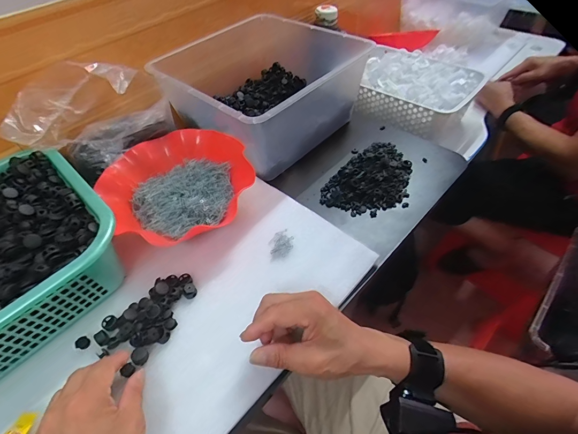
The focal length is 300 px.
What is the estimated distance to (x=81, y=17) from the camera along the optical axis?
447mm

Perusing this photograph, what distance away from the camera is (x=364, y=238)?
1.412 ft

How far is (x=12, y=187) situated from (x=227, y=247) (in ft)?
1.00

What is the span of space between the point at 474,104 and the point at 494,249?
478 millimetres

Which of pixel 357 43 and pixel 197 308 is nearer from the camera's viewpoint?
pixel 197 308

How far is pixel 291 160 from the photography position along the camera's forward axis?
520 mm

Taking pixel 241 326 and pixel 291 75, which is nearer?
pixel 241 326

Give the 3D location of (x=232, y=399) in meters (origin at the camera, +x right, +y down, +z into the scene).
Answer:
(-0.060, 0.193, 0.322)

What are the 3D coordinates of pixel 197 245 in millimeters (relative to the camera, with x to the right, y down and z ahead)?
(-131, 41, 435)

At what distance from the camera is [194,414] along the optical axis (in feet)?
1.03

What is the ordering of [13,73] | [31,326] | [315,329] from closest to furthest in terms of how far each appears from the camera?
[315,329] < [31,326] < [13,73]

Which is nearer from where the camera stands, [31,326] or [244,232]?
[31,326]

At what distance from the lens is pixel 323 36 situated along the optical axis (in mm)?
570

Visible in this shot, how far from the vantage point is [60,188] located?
415mm

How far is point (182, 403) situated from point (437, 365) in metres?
0.27

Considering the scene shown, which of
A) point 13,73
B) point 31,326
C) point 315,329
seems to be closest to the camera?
point 315,329

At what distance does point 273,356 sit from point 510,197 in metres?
0.85

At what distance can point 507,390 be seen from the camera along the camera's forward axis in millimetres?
308

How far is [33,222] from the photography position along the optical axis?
38.6cm

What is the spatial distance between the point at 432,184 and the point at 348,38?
0.959 ft

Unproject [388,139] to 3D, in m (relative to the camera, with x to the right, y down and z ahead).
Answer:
(0.193, -0.151, 0.588)

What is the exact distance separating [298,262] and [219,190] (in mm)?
171

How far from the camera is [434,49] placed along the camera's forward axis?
0.90 m
